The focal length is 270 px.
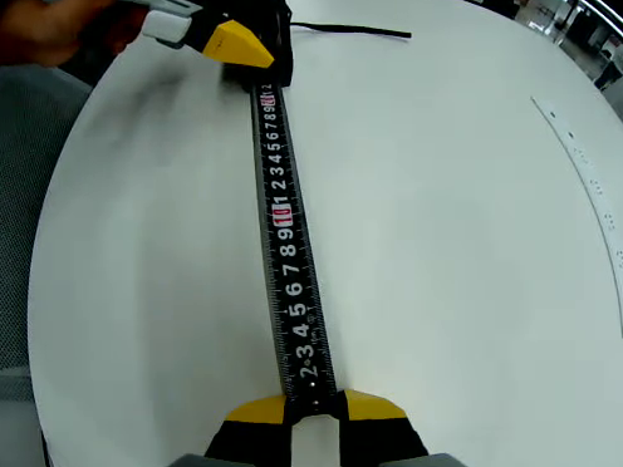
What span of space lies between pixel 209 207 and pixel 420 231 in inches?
5.06

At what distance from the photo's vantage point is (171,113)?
7.77 inches

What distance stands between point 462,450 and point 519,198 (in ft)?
0.590

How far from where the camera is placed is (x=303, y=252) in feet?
0.409

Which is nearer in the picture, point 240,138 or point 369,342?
point 369,342

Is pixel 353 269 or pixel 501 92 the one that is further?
pixel 501 92

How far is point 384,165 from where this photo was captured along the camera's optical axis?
0.166m

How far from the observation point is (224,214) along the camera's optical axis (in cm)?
15.5

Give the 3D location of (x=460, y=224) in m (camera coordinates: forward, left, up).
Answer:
(0.149, -0.093, 0.008)

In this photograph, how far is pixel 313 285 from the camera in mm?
119

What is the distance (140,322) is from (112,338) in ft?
0.093

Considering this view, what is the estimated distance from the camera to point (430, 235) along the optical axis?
147 millimetres

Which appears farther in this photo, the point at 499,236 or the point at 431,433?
the point at 499,236

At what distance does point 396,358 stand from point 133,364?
155 millimetres

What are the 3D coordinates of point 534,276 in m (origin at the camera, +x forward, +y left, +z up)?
(0.135, -0.154, -0.024)

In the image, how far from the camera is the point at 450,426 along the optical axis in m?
0.104

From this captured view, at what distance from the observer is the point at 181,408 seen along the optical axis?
0.367 ft

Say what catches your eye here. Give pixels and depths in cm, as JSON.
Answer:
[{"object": "blade", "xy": [284, 229], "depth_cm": 12.8}]
